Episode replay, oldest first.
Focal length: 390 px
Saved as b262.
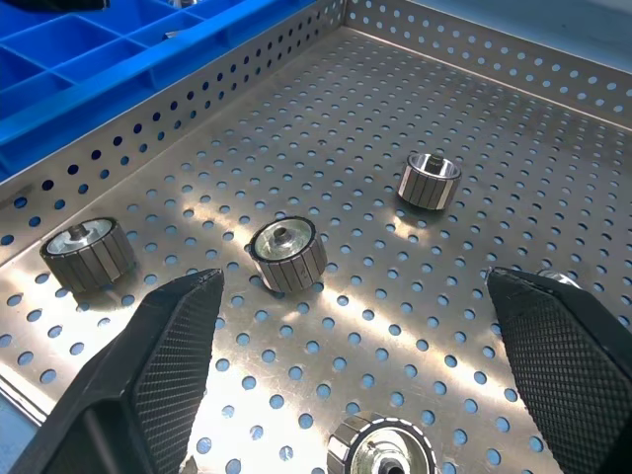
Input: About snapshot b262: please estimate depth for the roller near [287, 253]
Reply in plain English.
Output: The depth of the roller near [287, 253] is 214 millimeters.
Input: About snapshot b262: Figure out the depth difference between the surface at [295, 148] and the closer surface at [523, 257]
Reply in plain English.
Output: Depth-wise, the surface at [295, 148] exceeds the surface at [523, 257] by 41 millimeters.
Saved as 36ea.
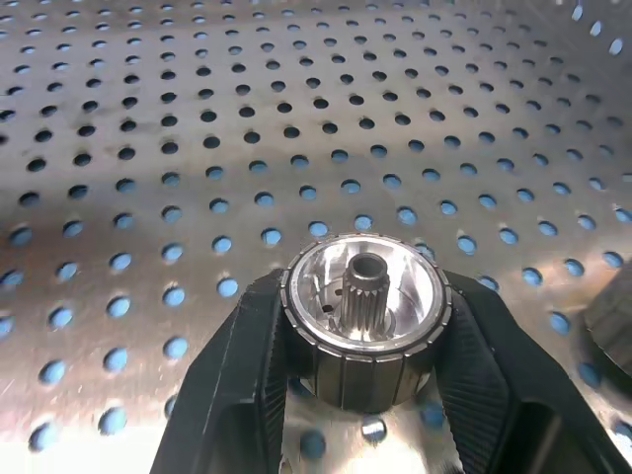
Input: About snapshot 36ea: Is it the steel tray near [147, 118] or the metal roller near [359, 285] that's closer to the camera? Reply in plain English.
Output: The nearer to the camera, of the steel tray near [147, 118] and the metal roller near [359, 285], is the metal roller.
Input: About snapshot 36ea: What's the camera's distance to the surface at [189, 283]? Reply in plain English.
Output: From the look of it, the surface at [189, 283] is 128 millimeters from the camera.
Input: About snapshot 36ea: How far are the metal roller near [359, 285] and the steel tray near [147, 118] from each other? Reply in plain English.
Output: The 3D distance between the metal roller near [359, 285] and the steel tray near [147, 118] comes to 142 millimeters.
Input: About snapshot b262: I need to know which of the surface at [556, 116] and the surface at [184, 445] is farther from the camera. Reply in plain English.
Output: As for the surface at [556, 116] and the surface at [184, 445], the farther away is the surface at [556, 116].
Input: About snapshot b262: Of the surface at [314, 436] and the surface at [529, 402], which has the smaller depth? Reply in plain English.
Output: Comparing the surface at [314, 436] and the surface at [529, 402], the smaller distance from the camera belongs to the surface at [529, 402].
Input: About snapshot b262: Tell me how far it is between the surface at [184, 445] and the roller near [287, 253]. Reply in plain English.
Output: The real-world distance between the surface at [184, 445] and the roller near [287, 253] is approximately 144 millimeters.
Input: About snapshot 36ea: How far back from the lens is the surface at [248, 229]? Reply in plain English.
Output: The distance between the lens and the surface at [248, 229] is 142 millimeters.
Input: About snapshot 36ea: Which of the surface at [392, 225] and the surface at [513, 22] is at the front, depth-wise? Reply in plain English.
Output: Of the two, the surface at [392, 225] and the surface at [513, 22], the one nearest the camera is the surface at [392, 225].
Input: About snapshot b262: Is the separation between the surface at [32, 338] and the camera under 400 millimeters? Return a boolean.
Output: true
